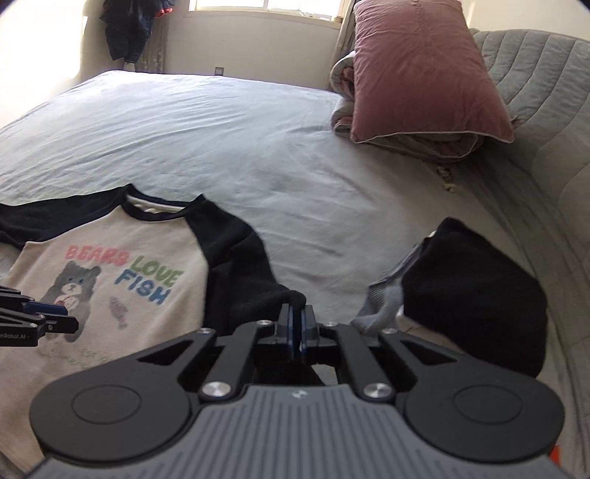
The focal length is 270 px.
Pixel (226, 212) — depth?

41.2cm

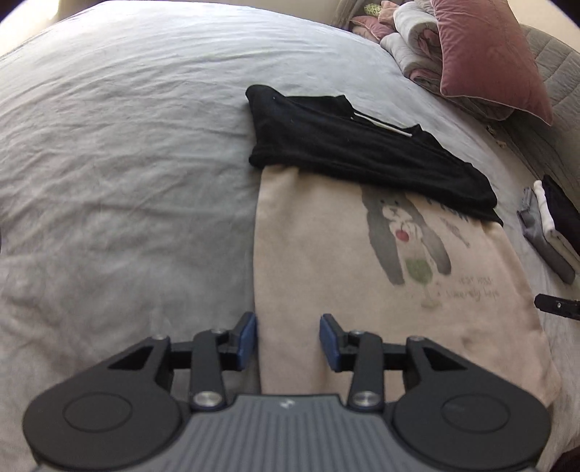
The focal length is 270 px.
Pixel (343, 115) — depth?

33.0cm

